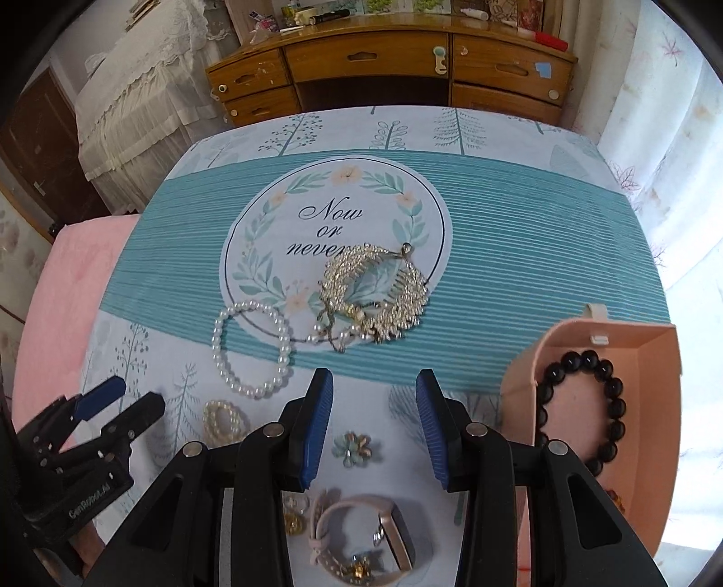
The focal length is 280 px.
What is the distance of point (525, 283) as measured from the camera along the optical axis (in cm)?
18.2

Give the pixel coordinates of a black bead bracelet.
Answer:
[588,407]

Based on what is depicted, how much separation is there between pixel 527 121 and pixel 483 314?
12.15 inches

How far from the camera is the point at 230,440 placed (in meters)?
0.161

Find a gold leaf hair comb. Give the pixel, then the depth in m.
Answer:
[375, 294], 0.193 m

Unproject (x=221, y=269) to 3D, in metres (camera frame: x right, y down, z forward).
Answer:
(-0.138, -0.037, 0.223)

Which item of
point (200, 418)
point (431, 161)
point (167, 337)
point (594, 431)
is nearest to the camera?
point (594, 431)

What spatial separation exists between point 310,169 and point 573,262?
267 mm

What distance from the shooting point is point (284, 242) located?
22.3 cm

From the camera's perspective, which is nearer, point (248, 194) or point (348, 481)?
point (348, 481)

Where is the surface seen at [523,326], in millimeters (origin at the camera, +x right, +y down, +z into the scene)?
(102, 11, 170)

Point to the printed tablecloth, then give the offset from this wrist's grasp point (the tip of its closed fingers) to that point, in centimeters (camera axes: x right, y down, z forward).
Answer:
(520,217), offset (12.5, -11.7, 7.6)

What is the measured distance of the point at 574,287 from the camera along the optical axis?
0.573ft

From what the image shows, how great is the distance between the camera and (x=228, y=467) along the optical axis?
0.065 meters

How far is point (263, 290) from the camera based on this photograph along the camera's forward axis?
8.15 inches

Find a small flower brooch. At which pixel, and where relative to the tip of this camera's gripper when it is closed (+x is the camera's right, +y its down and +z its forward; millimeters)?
[353,447], offset (-13, 45, 21)

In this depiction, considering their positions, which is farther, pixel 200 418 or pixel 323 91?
pixel 323 91

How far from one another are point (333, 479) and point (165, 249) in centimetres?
29.8

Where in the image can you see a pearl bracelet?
(251, 348)

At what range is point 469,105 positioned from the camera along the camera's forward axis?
2.009ft

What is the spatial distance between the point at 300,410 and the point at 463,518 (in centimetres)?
12.7

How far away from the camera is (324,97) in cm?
69.8

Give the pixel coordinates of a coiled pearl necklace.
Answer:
[224, 422]
